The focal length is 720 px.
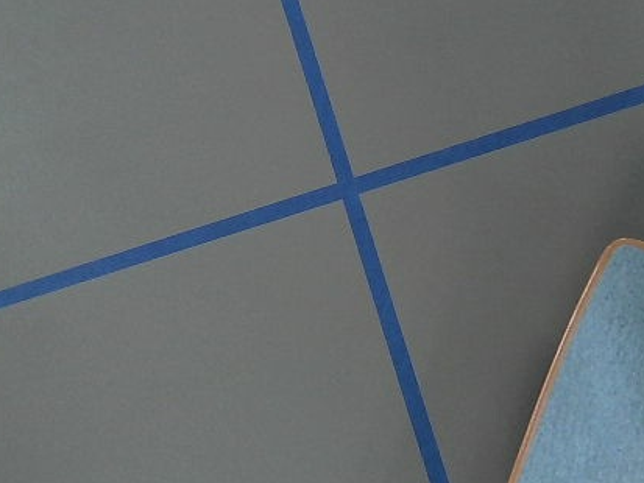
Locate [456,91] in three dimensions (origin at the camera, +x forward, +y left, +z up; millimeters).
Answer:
(417, -79, 88)

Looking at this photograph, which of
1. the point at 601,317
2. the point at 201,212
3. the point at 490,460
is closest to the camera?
the point at 601,317

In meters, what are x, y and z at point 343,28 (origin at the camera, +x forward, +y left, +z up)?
(0.428, -0.013, 0.128)

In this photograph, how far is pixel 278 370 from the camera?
424mm

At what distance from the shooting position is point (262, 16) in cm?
43.6

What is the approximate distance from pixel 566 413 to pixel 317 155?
7.74 inches

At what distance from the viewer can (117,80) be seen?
0.446 meters

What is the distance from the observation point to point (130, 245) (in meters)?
0.439

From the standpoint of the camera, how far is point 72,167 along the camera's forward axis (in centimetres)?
44.7

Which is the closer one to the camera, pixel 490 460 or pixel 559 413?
pixel 559 413

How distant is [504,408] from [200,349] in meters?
0.177

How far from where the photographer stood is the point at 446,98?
1.371 feet

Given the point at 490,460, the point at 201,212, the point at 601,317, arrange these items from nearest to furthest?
the point at 601,317
the point at 490,460
the point at 201,212

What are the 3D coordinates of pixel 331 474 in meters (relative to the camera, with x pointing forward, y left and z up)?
(0.416, -0.006, -0.131)

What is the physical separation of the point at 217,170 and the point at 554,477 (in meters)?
0.248

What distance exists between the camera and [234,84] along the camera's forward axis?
1.430 ft

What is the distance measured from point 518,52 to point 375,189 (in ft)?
0.381

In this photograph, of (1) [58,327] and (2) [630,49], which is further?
(1) [58,327]

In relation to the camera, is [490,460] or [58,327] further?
[58,327]

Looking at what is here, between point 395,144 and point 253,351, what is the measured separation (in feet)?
0.480

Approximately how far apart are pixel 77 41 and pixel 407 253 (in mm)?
243

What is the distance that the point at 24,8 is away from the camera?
45.7cm

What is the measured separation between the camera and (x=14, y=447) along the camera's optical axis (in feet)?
1.451
